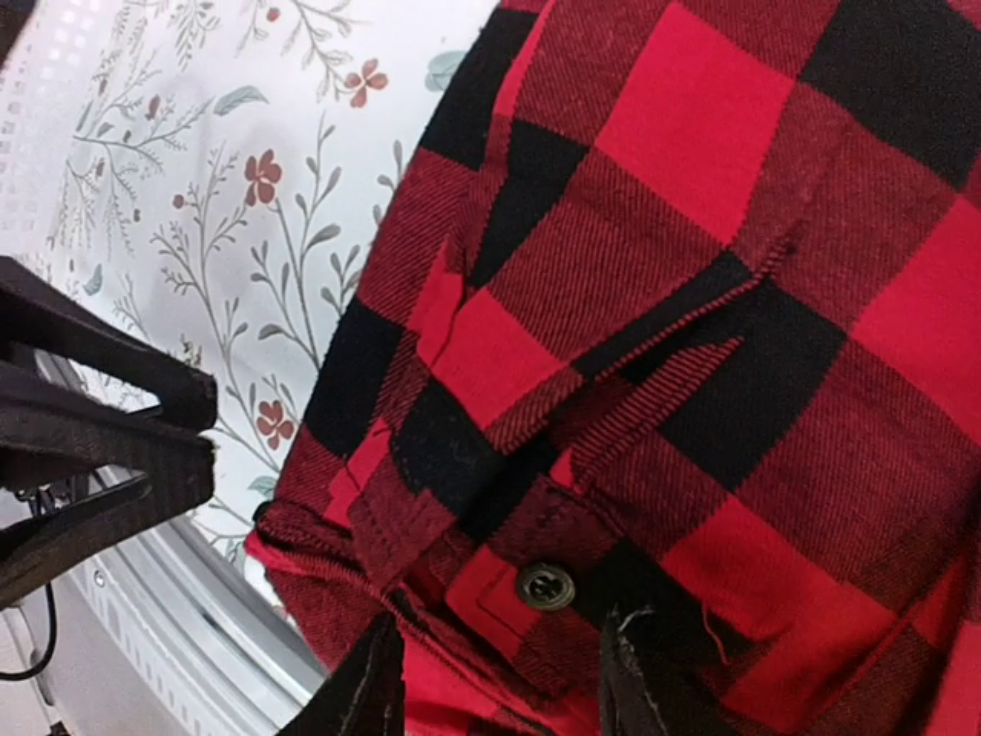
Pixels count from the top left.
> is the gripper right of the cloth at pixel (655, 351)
nope
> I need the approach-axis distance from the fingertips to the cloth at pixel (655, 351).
2.1 cm
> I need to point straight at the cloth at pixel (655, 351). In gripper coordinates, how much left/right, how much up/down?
right by 2.8 cm / up by 5.1 cm
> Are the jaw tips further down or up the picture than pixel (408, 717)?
up
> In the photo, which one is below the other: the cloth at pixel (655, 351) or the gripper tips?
the gripper tips
